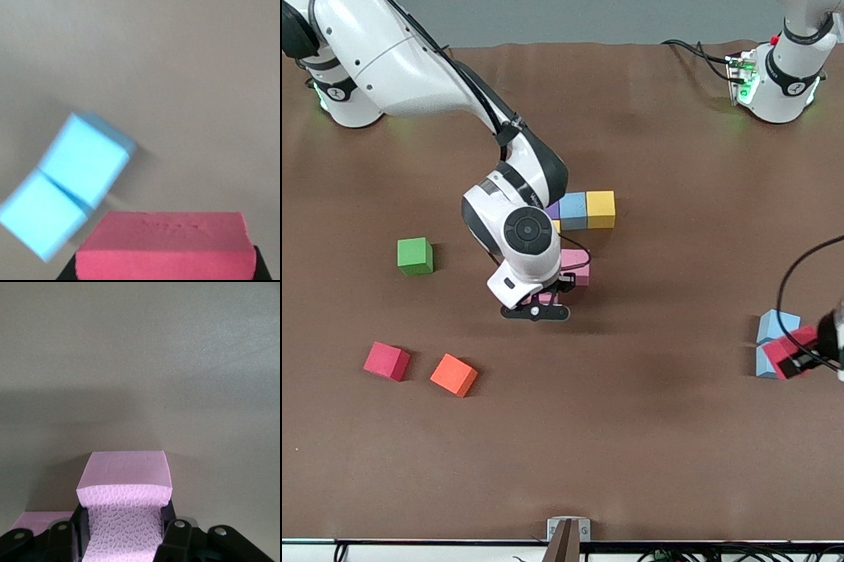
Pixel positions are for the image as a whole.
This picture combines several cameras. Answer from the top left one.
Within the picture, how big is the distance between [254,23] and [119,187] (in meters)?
0.223

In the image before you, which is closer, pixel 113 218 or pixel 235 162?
pixel 113 218

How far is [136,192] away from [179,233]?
0.914 feet

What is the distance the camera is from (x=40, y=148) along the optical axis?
1.429 ft

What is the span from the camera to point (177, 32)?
0.402 m

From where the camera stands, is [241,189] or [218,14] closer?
[218,14]

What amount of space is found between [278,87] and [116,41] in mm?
174

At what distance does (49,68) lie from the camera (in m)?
0.420

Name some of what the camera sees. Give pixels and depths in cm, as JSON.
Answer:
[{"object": "red cube", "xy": [165, 272], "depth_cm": 13.3}]

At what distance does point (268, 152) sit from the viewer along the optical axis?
0.414 m

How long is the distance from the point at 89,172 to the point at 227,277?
0.834ft

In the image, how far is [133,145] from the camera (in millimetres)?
425

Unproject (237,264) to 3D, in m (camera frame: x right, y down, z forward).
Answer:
(0.032, 0.041, 0.130)

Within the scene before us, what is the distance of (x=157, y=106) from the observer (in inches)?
16.40

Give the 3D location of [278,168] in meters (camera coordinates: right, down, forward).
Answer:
(0.149, 0.031, 0.416)

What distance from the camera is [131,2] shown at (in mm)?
402

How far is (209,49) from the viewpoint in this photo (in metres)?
0.402

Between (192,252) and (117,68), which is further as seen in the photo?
(117,68)
